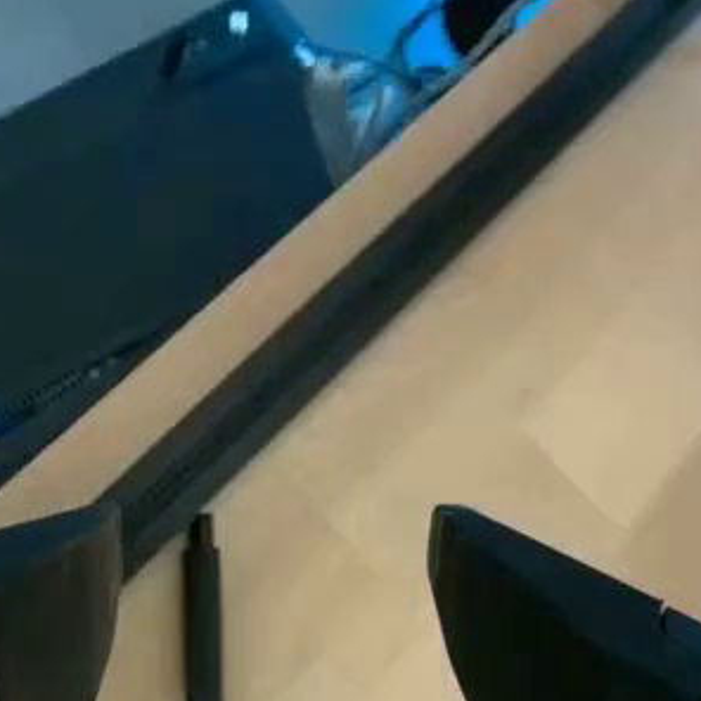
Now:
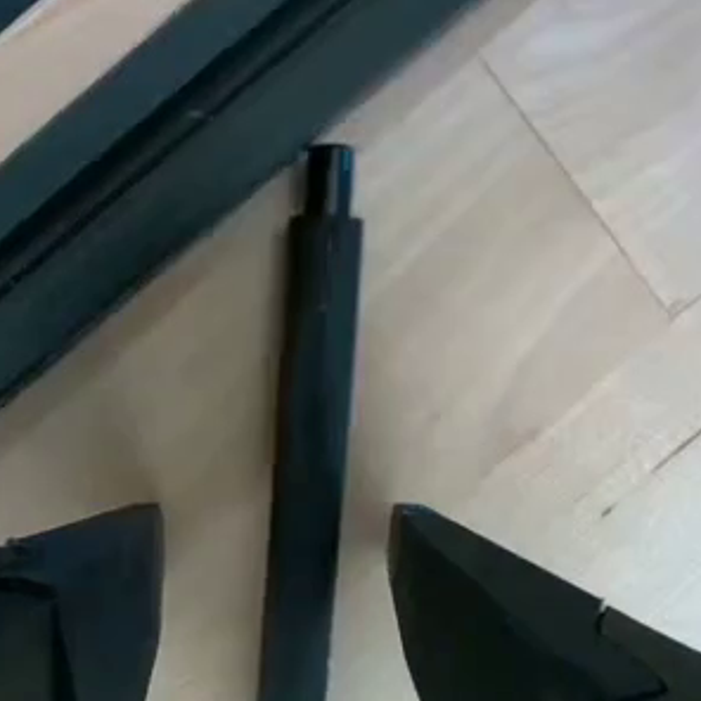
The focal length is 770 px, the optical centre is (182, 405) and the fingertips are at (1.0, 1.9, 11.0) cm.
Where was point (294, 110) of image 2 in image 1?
[184, 503]
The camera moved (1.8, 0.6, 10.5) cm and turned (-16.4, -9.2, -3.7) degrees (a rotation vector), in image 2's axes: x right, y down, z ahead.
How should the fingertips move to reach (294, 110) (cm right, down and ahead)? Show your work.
In image 1: (184, 503)
Lens distortion: small
Without the rotation = (184, 503) rotated by (16.4, 9.2, 3.7) degrees = (311, 285)
Disparity in y = 285 − 110 = 175 px
Pixels from centre = 285 − 405 = -120 px
Depth = (focal length × move down − pixels from centre × move ahead) / disparity = (770 × 0.6 − (-120) × 10.5) / 175 = (462 − (-1260)) / 175 = 1722 / 175 = 9.8 cm
Right of the camera = (x − centre x) × depth / focal length = (294 − 182) × 9.8 / 770 = 1.4 cm
Down from the camera = (y − centre y) × depth / focal length = (110 − 405) × 9.8 / 770 = -3.8 cm
Offset = (right, down, depth) − fingertips = (1.4, -3.8, 9.8) − (1.0, 1.9, 11.0) = (0.4, -5.7, -1.2) cm
Between the fingers? no
